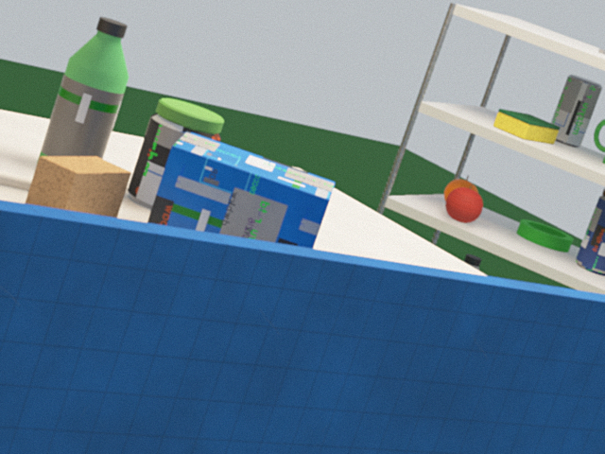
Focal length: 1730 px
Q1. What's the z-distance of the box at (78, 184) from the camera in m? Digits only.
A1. 1.58

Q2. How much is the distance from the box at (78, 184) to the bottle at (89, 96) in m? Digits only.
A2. 0.20

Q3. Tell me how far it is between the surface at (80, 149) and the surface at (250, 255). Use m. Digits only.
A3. 0.78

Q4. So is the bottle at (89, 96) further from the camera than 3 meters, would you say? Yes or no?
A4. no

